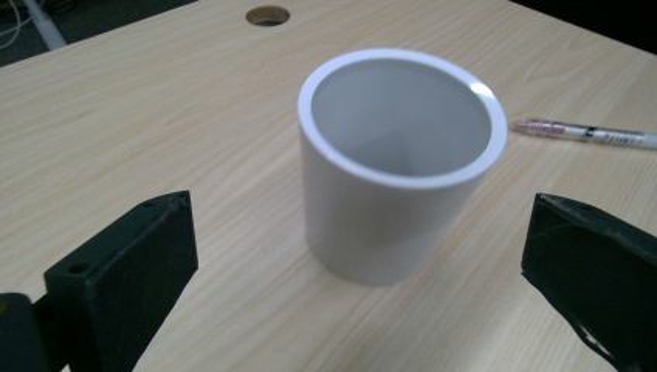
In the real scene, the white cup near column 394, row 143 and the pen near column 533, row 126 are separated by 147 mm, point to point.
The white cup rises 95 mm from the tabletop.
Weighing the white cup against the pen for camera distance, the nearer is the white cup.
